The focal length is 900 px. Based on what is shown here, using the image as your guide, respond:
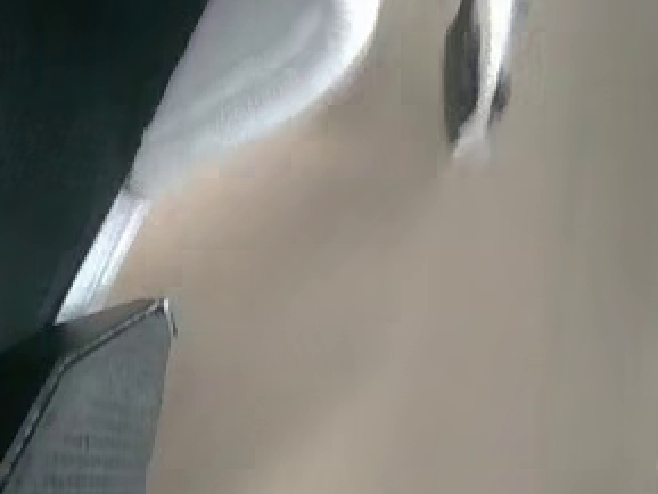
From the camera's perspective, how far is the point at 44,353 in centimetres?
8.1

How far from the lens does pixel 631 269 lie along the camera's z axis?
6.19 inches

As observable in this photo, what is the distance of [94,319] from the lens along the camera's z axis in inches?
3.64

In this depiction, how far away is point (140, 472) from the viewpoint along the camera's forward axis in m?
0.091

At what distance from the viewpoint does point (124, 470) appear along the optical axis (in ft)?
0.283

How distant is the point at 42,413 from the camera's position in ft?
0.235

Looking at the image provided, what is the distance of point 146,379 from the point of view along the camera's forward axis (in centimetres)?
9.3

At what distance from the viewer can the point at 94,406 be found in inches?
3.16
